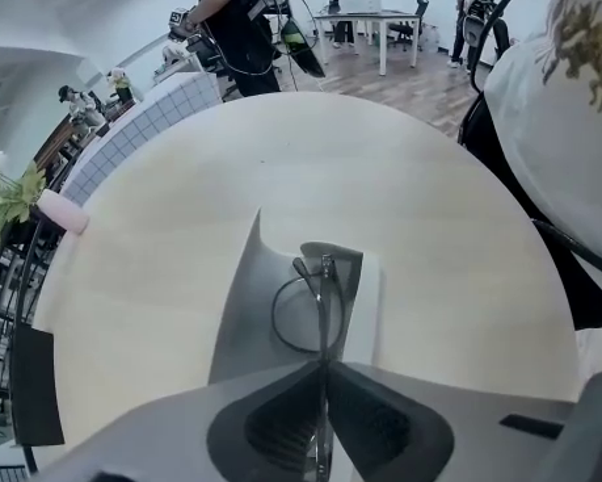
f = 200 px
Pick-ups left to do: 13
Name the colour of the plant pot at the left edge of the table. Pink
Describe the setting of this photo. It is an indoor workspace with a round, light-coloured table in front and people and desks in the background.
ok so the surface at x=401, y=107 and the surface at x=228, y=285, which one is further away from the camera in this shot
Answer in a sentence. Comparing how far the surface at x=401, y=107 and the surface at x=228, y=285 are from the camera, the farther is the surface at x=401, y=107.
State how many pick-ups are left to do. 13 pick-ups
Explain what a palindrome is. A palindrome is a word or phrase that reads the same forwards and backwards, such as "level".
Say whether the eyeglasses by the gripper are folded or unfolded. I can't tell for sure
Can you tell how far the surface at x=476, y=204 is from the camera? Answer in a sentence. The camera is separated from the surface at x=476, y=204 by 6.2 inches.
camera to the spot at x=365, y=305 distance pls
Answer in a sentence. The spot at x=365, y=305 appears at a camera distance of 5.5 inches.
